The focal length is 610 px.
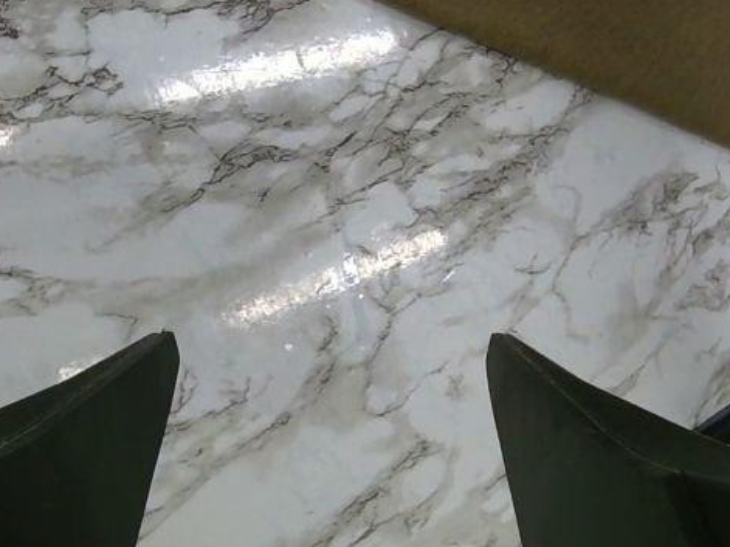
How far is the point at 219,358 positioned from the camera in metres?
0.30

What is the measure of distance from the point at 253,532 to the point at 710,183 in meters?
0.41

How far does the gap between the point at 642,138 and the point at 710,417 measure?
0.838 ft

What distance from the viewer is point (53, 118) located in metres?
0.25

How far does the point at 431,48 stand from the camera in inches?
12.86

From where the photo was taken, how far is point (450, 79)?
335 millimetres

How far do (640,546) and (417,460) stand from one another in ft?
1.01

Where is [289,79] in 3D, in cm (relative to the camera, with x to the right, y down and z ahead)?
(-3.7, -9.3, 29.1)

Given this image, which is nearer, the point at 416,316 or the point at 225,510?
the point at 225,510

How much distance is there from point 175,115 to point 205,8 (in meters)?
0.05

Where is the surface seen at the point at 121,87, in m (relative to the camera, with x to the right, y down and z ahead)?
(-0.104, -0.080, 0.256)

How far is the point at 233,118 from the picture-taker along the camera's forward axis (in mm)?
281

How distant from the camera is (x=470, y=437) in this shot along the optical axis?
15.15 inches

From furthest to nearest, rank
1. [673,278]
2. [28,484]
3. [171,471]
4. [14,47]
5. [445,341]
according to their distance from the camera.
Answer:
[673,278], [445,341], [171,471], [14,47], [28,484]

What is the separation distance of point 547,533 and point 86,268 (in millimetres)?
223

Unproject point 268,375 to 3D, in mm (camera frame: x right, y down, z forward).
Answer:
(-49, 52, 311)

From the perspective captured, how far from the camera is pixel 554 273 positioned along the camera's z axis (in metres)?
0.40

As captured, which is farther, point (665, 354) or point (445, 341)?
point (665, 354)

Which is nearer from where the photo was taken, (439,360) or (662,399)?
(439,360)

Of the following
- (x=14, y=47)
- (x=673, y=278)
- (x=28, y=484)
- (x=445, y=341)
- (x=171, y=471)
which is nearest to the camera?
(x=28, y=484)

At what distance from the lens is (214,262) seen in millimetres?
288

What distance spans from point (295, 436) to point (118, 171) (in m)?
0.16

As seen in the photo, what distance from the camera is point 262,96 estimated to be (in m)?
0.29
